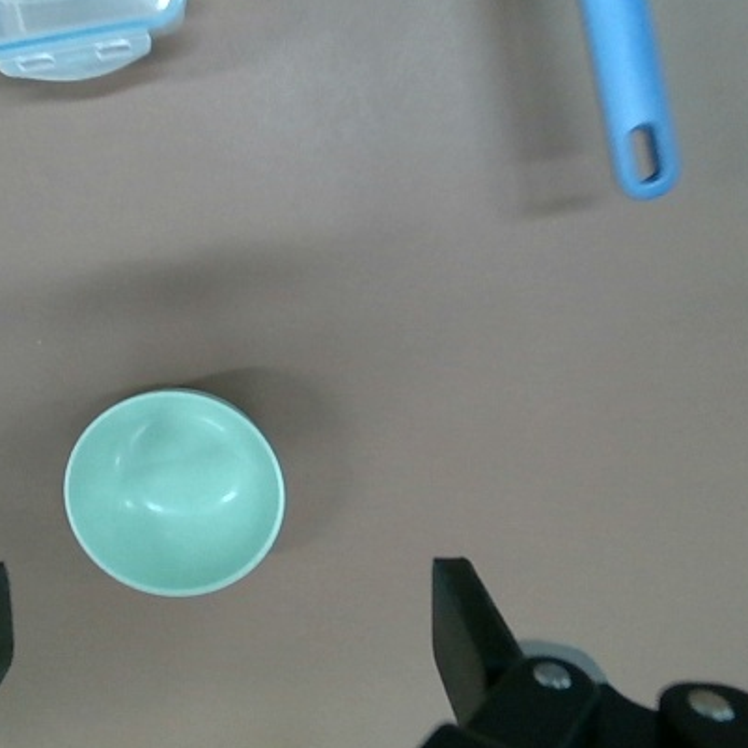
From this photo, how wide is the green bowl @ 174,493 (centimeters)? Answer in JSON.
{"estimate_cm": 14}
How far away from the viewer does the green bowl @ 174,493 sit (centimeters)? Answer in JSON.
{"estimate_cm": 48}
